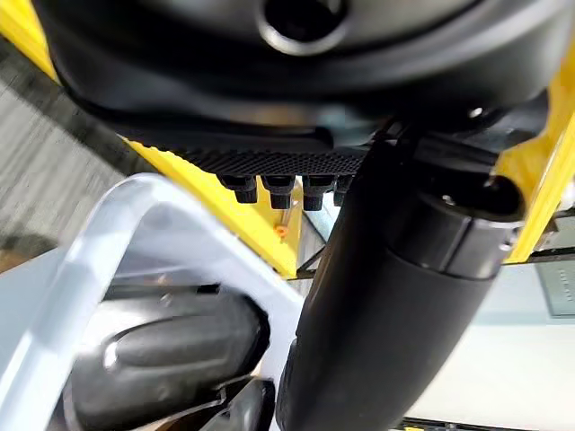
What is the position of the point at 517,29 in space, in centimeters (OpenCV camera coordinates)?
(3.1, -2.9, 3.9)

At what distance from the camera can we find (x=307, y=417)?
74mm

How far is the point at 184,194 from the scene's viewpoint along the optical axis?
0.24 metres

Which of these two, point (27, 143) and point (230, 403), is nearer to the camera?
point (230, 403)

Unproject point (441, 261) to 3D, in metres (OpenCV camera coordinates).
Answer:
(0.025, 0.006, 0.049)

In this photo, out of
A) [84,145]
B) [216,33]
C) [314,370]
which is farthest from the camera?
[84,145]

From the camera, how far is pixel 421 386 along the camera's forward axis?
0.06 metres

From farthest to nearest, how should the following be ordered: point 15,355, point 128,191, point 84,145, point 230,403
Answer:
point 84,145 → point 230,403 → point 128,191 → point 15,355

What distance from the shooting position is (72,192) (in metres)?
0.58

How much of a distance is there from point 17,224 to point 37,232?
33mm

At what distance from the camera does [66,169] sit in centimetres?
57.5

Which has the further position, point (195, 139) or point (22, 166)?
point (22, 166)

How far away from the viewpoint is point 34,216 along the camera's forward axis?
1.702ft

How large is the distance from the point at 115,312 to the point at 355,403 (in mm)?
268

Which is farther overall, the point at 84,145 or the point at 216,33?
the point at 84,145

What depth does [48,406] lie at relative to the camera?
13.7cm

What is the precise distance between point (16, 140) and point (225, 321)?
0.54 m

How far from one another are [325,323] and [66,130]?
2.509ft

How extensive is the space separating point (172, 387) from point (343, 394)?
0.30 meters

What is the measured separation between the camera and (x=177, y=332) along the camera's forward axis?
0.982 ft

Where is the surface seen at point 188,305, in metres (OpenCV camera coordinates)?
(-0.129, 0.090, 0.313)

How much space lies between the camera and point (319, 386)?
0.07m
